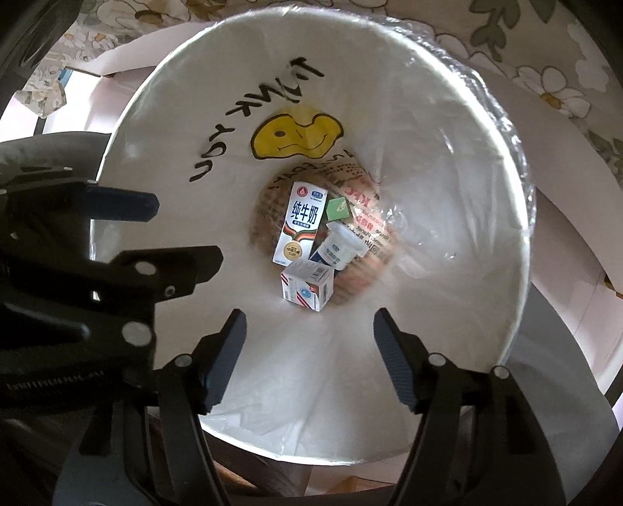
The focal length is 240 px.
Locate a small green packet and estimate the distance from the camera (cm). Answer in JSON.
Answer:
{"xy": [338, 208], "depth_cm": 32.5}

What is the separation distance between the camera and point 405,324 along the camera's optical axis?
0.177m

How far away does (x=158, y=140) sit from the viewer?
132 millimetres

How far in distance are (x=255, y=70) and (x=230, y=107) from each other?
1.71 inches

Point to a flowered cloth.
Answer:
(545,58)

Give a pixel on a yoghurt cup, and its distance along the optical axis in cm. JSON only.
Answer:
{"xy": [339, 246], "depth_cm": 31.2}

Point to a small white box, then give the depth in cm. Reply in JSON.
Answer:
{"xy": [308, 283], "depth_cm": 28.7}

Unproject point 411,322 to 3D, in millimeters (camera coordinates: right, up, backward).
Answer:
(79, -52, -167)

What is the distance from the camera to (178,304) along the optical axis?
0.191m

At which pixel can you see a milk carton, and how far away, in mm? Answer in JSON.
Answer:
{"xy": [302, 224], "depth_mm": 326}

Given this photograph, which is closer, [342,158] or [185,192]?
[185,192]

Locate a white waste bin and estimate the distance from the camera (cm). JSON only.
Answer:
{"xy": [129, 129], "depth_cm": 10.4}

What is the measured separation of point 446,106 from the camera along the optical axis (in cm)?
6.7

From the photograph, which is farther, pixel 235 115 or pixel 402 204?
pixel 402 204

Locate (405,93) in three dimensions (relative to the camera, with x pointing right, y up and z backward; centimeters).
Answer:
(4.3, 7.2, -8.2)

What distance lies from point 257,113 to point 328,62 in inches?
3.62

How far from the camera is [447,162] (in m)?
0.095

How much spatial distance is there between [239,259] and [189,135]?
176 millimetres

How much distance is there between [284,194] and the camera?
0.331 meters

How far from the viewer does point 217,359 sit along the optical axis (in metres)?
0.079

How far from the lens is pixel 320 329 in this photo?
26.6 cm

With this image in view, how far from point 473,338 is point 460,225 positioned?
2.27 inches
